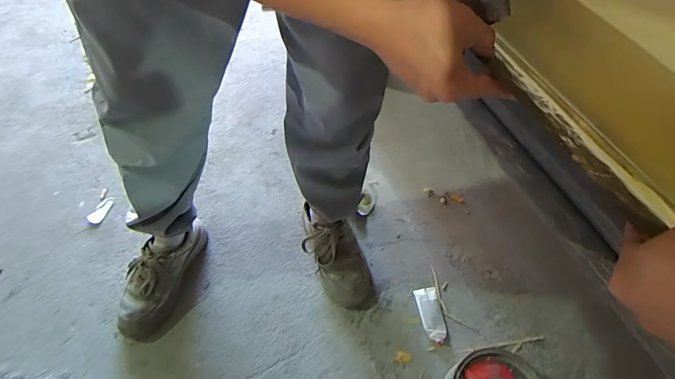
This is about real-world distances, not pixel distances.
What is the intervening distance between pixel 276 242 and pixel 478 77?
0.633 metres

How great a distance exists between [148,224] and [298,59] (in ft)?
1.371

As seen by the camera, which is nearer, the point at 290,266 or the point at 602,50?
the point at 602,50

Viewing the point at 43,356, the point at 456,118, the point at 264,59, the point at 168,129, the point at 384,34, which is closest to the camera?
the point at 384,34

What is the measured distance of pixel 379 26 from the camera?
292 mm

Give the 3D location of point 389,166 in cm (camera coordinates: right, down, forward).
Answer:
(13.8, -6.1, 97.4)

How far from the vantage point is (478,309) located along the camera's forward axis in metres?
0.765

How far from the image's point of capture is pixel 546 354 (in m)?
0.720

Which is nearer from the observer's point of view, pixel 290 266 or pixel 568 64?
pixel 568 64

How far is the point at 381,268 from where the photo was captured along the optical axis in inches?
32.12

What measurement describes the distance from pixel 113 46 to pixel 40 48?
1.219 metres

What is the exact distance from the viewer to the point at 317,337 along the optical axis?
2.428 ft

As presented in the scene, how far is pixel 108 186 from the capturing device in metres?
0.936

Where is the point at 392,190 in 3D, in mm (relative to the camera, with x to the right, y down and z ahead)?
(140, 3, 937)

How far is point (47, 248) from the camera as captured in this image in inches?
33.14

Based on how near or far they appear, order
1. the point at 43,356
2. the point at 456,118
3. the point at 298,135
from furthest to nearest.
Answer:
the point at 456,118, the point at 43,356, the point at 298,135

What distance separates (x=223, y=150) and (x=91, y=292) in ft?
1.479

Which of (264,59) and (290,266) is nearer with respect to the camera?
(290,266)

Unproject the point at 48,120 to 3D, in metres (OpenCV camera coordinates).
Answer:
(-0.876, -0.210, 1.125)

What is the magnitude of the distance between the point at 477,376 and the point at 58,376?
0.748 metres

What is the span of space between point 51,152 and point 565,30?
1.201 metres

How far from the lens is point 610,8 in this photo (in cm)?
28.4

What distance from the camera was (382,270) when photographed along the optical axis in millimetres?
814
